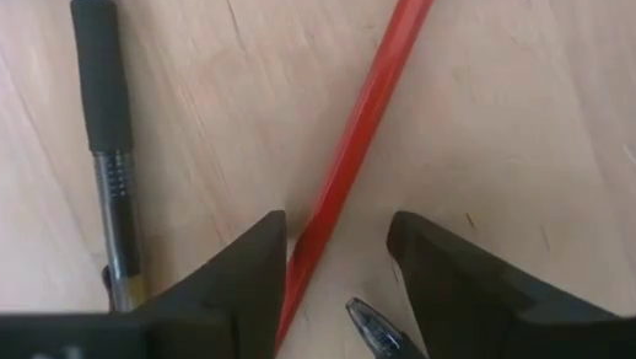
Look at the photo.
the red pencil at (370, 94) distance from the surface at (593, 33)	4.4 cm
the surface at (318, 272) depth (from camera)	8.3 cm
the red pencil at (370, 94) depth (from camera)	7.3 cm
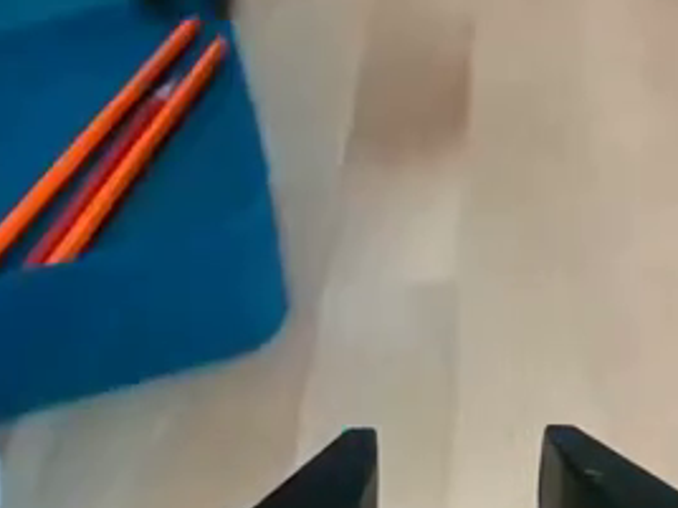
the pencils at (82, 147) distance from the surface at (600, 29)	22.3 cm
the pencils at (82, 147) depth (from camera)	34.1 cm
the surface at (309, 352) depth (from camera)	26.9 cm
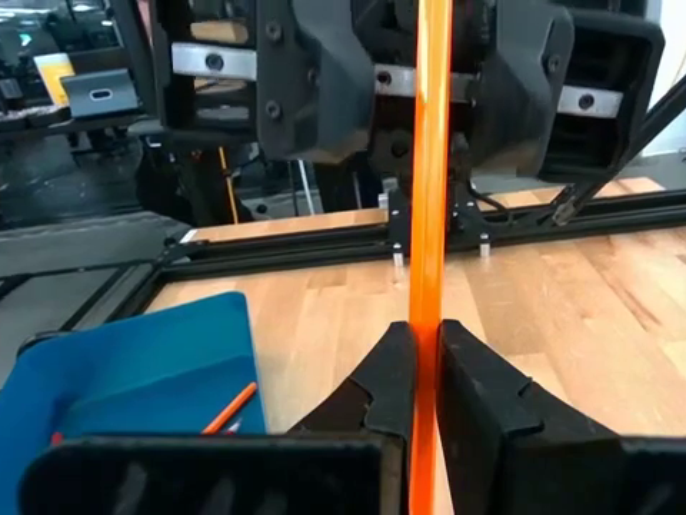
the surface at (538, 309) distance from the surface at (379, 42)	35.0 cm
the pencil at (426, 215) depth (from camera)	9.6 cm
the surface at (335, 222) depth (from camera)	70.2 cm
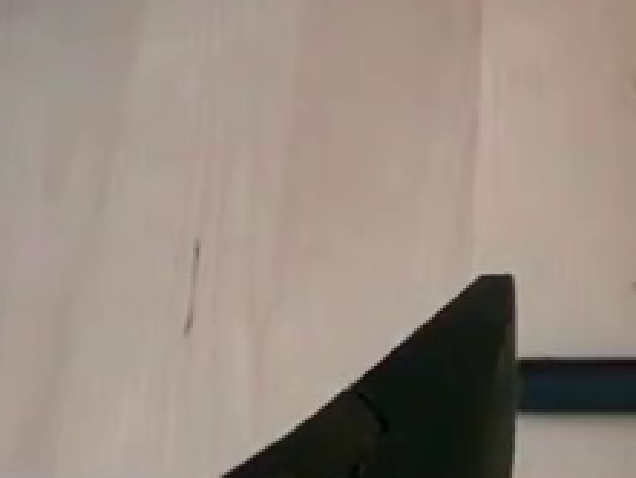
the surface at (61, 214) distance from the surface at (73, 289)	2.1 cm
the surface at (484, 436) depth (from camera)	8.5 cm
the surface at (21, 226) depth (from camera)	25.2 cm
